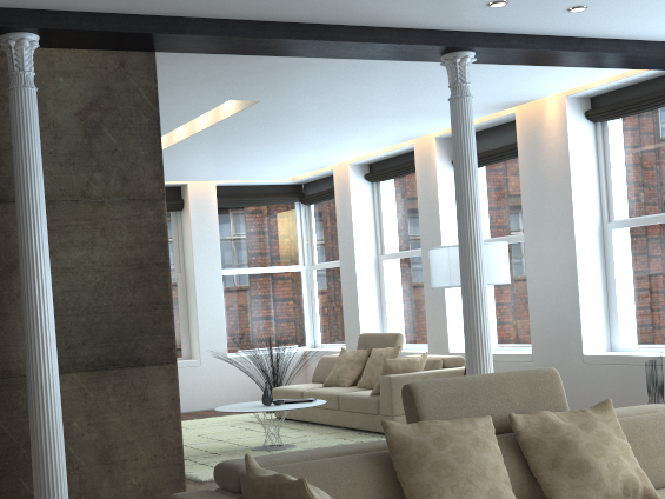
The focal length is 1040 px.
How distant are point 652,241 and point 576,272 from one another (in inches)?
27.9

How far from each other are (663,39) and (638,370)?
2813 millimetres

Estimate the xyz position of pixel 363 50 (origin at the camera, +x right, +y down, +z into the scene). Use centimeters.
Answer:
(19, -127, 679)

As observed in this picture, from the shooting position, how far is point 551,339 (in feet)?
32.7

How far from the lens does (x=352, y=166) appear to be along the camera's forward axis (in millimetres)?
13122

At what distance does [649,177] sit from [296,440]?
3.93 meters

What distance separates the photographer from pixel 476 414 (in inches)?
174

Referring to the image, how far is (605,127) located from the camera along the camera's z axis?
9.80 m

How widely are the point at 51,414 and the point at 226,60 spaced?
2825 mm

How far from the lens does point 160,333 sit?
20.5ft

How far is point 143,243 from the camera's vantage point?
20.5 feet

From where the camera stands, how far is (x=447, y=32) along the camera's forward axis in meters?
6.91

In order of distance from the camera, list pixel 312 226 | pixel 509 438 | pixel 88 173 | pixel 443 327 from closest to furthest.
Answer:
pixel 509 438 < pixel 88 173 < pixel 443 327 < pixel 312 226

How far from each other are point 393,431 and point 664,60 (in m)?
4.90

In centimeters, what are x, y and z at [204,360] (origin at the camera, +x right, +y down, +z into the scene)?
(-168, 146, 1358)

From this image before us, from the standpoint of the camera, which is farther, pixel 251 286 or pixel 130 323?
pixel 251 286

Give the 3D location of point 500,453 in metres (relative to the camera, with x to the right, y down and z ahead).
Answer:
(0.67, 0.82, 4.24)

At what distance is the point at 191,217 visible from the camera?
538 inches

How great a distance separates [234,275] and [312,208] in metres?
1.49

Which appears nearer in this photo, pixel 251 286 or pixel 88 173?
pixel 88 173

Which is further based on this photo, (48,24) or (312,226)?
(312,226)

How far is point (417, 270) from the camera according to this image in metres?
12.5

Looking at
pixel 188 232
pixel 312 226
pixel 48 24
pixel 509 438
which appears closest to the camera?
pixel 509 438
